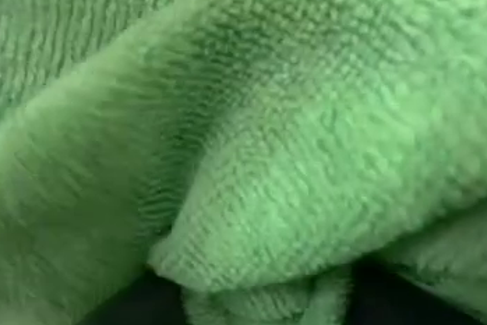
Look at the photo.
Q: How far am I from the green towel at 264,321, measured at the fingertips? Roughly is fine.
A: 2 cm.
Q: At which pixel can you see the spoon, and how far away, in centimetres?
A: Spoon not visible.
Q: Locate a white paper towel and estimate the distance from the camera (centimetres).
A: Not found.
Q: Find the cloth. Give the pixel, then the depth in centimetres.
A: 243,133, 8 cm
